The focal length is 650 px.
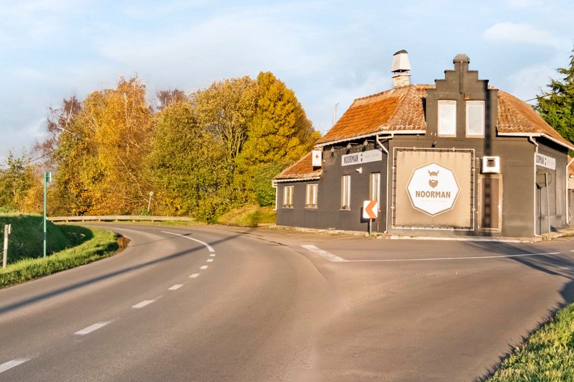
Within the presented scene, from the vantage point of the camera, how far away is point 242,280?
13.7m

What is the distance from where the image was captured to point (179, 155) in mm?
49655

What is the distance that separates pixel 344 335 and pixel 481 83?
24.1 metres

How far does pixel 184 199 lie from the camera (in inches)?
1991

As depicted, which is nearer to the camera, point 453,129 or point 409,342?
point 409,342

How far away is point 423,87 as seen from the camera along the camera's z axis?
107 feet

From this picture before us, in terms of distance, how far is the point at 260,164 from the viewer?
51774 mm

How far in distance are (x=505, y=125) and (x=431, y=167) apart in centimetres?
404

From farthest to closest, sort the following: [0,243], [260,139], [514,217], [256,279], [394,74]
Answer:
[260,139] > [394,74] > [514,217] > [0,243] > [256,279]

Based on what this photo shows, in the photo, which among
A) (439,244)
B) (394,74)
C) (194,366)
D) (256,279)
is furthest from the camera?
(394,74)

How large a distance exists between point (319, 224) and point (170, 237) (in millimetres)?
8173

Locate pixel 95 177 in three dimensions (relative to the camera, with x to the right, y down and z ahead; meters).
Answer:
(-17.54, -1.25, 60.96)

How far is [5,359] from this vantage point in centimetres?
692

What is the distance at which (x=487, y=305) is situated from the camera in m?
10.3

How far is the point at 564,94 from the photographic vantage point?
58.7 m

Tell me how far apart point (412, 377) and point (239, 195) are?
45.3 metres

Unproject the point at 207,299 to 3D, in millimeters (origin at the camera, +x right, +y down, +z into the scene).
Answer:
(-1336, 1837, 11128)

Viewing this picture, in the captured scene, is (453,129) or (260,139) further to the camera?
(260,139)

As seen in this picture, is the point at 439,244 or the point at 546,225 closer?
the point at 439,244

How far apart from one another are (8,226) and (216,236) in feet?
48.4

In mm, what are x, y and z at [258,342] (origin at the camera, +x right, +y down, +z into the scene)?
(-332, 1774, 7673)

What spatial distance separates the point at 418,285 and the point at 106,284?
6379 mm

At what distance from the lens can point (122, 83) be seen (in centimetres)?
6294
